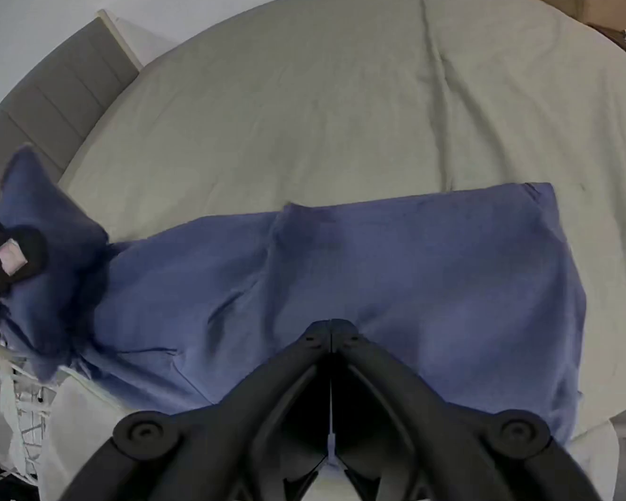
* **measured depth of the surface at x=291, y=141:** 10 in
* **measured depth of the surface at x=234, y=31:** 22 in
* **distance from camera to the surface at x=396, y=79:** 10 in
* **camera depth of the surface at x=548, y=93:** 7 in
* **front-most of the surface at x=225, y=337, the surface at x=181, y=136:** the surface at x=225, y=337
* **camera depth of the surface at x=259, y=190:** 9 in
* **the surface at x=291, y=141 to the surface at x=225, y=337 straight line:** 8 in
